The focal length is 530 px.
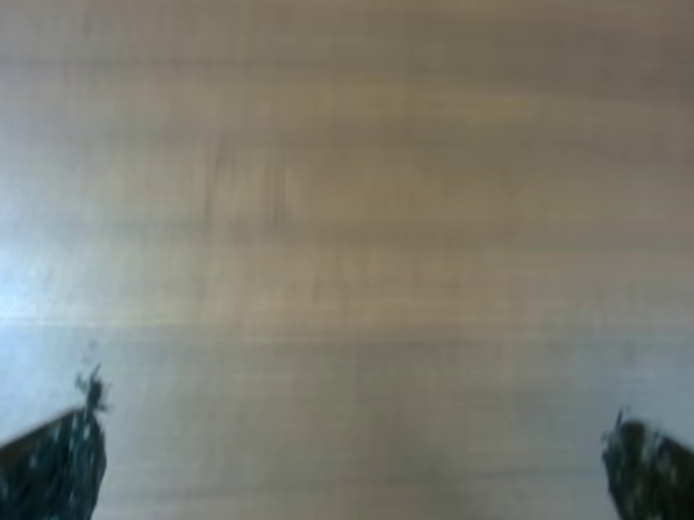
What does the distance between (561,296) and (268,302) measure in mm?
162

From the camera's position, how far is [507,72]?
0.33 metres

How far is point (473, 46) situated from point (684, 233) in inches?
6.79

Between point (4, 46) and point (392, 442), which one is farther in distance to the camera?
point (4, 46)

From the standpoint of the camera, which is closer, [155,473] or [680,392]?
[155,473]

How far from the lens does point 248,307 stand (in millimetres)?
274

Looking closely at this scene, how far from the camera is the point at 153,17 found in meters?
0.31

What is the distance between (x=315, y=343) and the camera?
273 mm

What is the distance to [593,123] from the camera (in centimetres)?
32.4

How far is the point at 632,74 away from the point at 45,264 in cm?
36.4

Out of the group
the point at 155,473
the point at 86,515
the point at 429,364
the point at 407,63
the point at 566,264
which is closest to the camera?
the point at 86,515

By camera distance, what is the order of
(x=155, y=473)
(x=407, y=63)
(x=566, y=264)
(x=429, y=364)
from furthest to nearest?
(x=407, y=63) > (x=566, y=264) > (x=429, y=364) > (x=155, y=473)

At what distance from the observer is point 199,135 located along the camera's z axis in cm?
29.3

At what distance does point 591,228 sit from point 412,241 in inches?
4.26

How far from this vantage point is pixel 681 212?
316 mm

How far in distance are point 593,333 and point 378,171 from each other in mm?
150

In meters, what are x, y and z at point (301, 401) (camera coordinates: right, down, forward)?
(-0.022, 0.070, 0.265)

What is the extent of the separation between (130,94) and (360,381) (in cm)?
19.9

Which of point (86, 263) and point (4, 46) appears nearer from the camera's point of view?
point (86, 263)

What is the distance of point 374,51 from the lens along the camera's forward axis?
318 mm

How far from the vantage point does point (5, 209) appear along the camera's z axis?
272 mm

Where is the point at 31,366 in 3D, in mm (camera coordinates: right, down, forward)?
(-148, 50, 256)

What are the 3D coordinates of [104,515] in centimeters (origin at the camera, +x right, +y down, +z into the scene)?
(-10.9, 11.6, 24.4)
